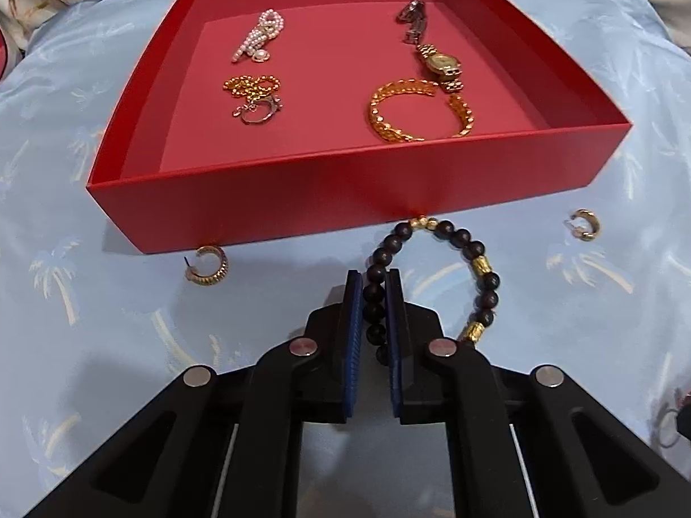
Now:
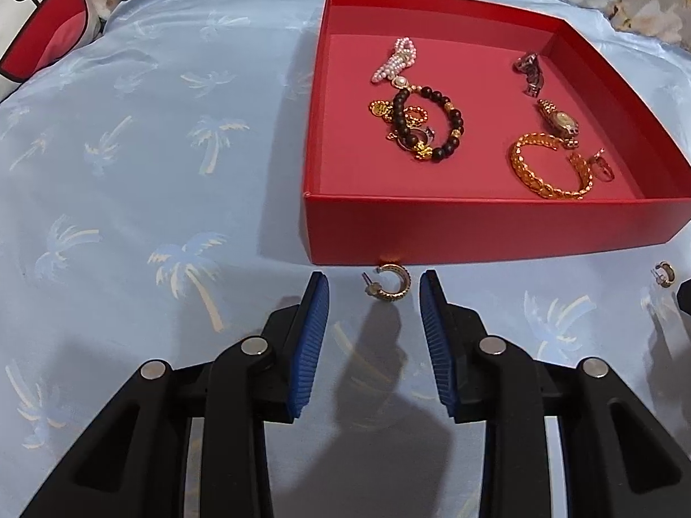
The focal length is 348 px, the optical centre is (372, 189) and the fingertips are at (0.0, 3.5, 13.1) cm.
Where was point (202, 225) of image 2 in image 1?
[67, 229]
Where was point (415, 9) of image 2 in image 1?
out of view
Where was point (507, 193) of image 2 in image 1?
[340, 146]
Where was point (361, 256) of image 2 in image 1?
[184, 240]
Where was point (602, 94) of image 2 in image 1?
[496, 29]
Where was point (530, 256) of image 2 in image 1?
[390, 218]
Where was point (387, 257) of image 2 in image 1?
[206, 238]
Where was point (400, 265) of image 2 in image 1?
[217, 245]
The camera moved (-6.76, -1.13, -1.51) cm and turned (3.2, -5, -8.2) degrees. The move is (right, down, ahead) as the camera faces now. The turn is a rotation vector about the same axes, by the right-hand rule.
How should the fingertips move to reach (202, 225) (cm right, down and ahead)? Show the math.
Same point in image 1: (67, 229)
Lens distortion: too large to triangulate
Depth by eye ≈ 15.8 cm
Right of the camera ≈ -8.5 cm
Down from the camera ≈ 1.8 cm
Offset = (right, down, depth) − fingertips = (-8.5, 1.8, 15.8) − (0.0, 3.5, 13.1) = (-8.5, -1.7, 2.7) cm
If I closed now, would that point be between the fingertips? no
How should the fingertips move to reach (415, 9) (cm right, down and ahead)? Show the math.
Same point in image 1: out of view, so can't triangulate
Depth by eye ≈ 28.7 cm
Right of the camera ≈ 3.9 cm
Down from the camera ≈ -16.5 cm
Offset = (right, down, depth) − fingertips = (3.9, -16.5, 28.7) − (0.0, 3.5, 13.1) = (3.9, -20.0, 15.6) cm
If I closed now, would that point be between the fingertips? no
